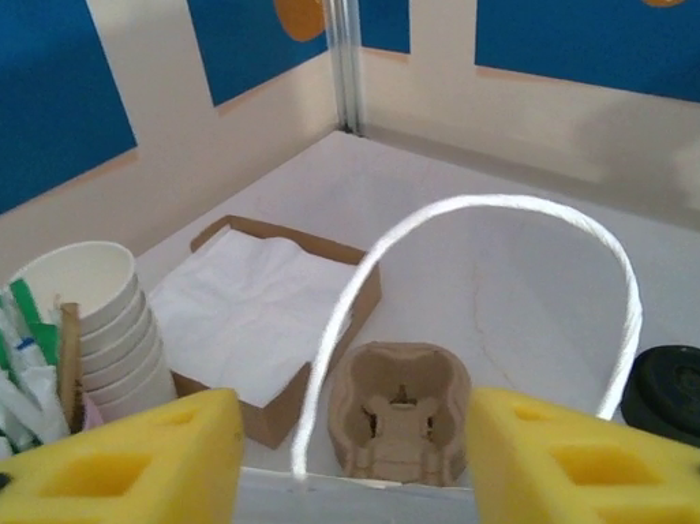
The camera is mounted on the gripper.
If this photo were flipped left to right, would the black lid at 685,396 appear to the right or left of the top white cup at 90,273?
left
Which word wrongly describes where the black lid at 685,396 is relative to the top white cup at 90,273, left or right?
left
